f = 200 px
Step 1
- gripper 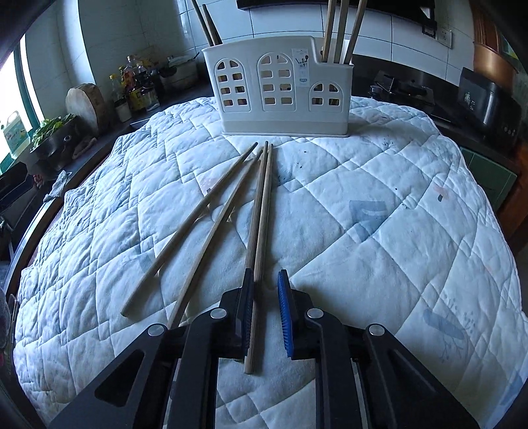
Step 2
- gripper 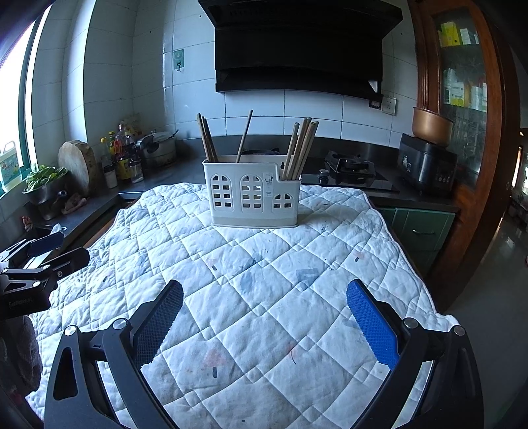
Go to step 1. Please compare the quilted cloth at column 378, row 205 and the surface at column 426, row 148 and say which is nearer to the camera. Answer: The quilted cloth at column 378, row 205.
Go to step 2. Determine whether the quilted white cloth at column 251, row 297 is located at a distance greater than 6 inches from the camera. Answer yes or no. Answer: Yes.
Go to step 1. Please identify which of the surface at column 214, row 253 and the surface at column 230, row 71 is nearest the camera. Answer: The surface at column 214, row 253.
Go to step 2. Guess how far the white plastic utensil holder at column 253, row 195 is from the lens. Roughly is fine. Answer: 16 inches.
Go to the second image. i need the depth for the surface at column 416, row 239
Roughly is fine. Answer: 28 inches.
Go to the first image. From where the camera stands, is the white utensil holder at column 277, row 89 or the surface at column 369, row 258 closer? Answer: The surface at column 369, row 258.
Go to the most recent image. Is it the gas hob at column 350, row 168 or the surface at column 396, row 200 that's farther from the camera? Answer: The gas hob at column 350, row 168.
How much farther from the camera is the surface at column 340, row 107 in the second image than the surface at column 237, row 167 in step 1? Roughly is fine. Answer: 28 inches.
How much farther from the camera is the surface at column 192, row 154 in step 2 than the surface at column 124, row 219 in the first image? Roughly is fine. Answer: 36 inches.
